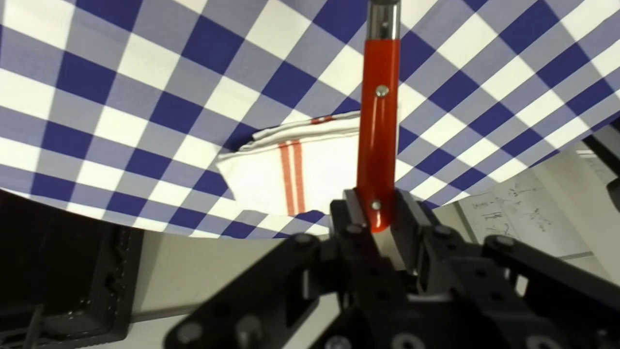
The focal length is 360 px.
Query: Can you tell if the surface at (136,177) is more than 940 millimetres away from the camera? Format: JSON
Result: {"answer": false}
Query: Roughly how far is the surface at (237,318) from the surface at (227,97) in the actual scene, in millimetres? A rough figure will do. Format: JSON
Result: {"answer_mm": 286}
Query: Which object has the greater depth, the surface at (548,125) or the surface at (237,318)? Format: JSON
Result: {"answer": "surface at (548,125)"}
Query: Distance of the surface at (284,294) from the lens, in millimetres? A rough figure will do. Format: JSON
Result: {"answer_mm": 98}
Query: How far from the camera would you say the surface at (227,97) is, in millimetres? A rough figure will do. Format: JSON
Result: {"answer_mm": 343}
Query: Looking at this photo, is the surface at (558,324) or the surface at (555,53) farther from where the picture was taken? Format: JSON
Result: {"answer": "surface at (555,53)"}
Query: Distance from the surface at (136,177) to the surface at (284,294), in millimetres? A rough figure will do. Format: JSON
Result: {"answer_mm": 370}
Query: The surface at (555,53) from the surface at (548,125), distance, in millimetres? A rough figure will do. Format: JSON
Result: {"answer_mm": 111}
